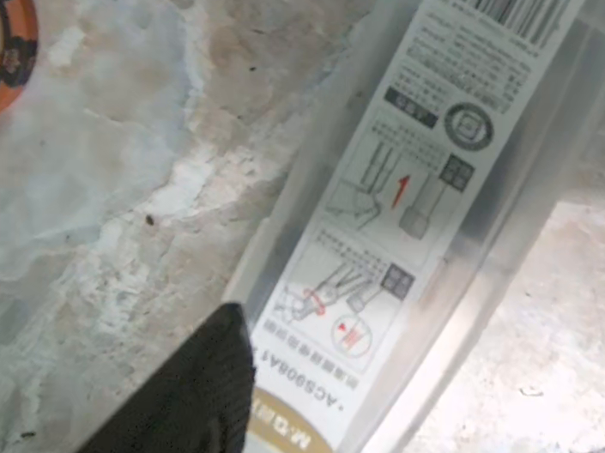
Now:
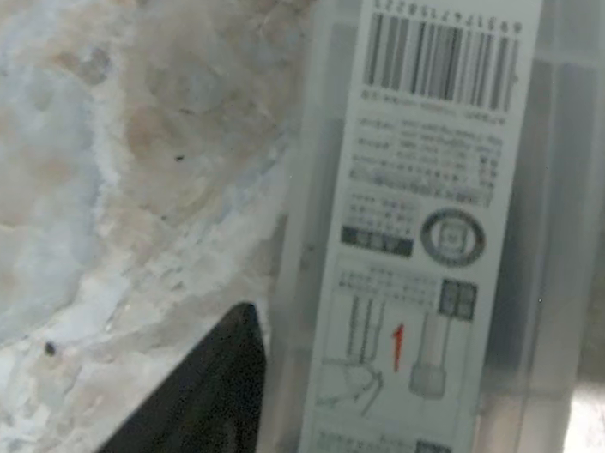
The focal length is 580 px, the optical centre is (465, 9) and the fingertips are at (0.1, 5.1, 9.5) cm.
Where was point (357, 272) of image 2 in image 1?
[388, 125]
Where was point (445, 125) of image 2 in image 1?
[492, 42]
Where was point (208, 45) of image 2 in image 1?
out of view
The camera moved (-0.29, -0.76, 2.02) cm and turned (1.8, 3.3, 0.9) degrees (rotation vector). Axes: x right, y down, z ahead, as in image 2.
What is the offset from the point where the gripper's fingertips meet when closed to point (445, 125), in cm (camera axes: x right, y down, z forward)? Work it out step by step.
Match in image 1: (492, 42)
Lens distortion: small
Without the rotation = (492, 42) rotated by (-1.8, -3.3, -0.9) degrees = (459, 60)
Shift in y = 60 - 125 = -65 px
Pixels from centre = 60 - 9 = 51 px
Depth = (focal length * move down - pixels from centre * move ahead) / shift = (580 * (-0.76) - 51 * 2.02) / (-65) = (-440.8 - 103.02) / (-65) = -543.82 / (-65) = 8.4 cm
Right of the camera = (x - centre x) * depth / focal length = (445 - 465) * 8.4 / 580 = -0.3 cm
Down from the camera = (y - centre y) * depth / focal length = (125 - 9) * 8.4 / 580 = 1.7 cm
From the fingertips = (right, down, depth) - fingertips = (-0.3, 1.7, 8.4) - (0.1, 5.1, 9.5) = (-0.4, -3.4, -1.1) cm
Between the fingers? no
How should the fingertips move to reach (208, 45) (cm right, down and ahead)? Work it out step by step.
Match in image 1: out of view, so can't triangulate
Depth by eye ~ 9.9 cm
Right of the camera = (x - centre x) * depth / focal length = (208 - 465) * 9.9 / 580 = -4.4 cm
Down from the camera = (y - centre y) * depth / focal length = (45 - 9) * 9.9 / 580 = 0.6 cm
From the fingertips = (right, down, depth) - fingertips = (-4.4, 0.6, 9.9) - (0.1, 5.1, 9.5) = (-4.5, -4.5, 0.4) cm
Between the fingers? no
